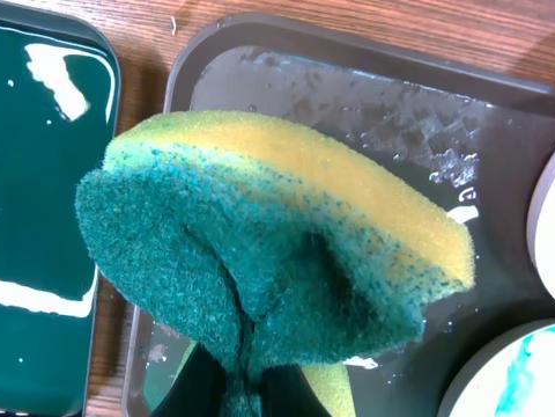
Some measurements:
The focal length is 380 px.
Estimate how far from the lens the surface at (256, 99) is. 217 mm from the camera.
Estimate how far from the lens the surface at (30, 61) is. 191 mm from the camera.
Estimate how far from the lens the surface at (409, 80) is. 227 mm from the camera.
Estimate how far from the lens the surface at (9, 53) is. 188 mm from the camera.
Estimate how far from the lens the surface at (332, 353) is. 73 mm from the camera.
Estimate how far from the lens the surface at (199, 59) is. 199 mm from the camera.
